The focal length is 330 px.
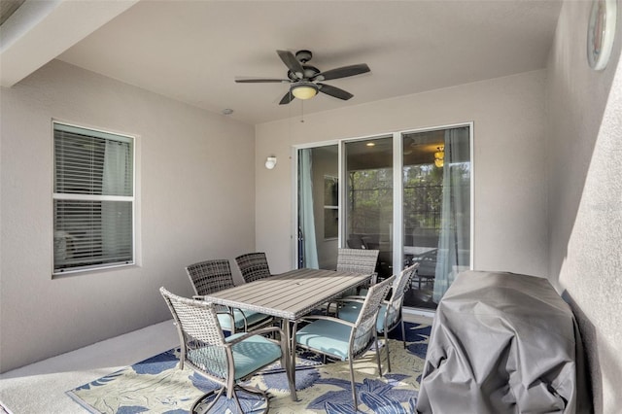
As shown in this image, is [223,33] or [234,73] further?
[234,73]

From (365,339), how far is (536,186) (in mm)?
2577

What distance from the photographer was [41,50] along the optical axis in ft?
7.62

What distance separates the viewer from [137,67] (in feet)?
11.1

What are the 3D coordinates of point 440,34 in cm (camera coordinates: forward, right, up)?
(279, 111, 148)

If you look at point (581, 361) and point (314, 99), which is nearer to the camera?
point (581, 361)

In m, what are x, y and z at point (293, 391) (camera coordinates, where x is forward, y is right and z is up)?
(2.38, -0.13, -1.34)

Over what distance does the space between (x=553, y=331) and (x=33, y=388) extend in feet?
11.5

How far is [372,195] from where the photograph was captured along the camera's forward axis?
15.1 feet

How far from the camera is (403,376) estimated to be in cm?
269

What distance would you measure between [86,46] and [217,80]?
123cm

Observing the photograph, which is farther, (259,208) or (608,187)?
(259,208)

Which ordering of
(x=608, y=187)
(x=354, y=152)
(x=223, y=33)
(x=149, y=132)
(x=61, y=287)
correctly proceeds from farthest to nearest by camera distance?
(x=354, y=152), (x=149, y=132), (x=61, y=287), (x=223, y=33), (x=608, y=187)

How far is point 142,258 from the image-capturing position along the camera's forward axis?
155 inches

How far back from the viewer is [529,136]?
3553 mm

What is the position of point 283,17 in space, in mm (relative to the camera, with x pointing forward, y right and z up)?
(2516, -214, 1458)

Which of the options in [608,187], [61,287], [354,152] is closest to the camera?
[608,187]

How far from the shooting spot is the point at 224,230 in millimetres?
5031

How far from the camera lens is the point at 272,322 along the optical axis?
10.2ft

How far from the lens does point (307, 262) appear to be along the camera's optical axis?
532 cm

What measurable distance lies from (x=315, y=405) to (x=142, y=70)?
3561 millimetres

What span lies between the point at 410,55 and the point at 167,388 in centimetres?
361

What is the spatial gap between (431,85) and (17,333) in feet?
16.2
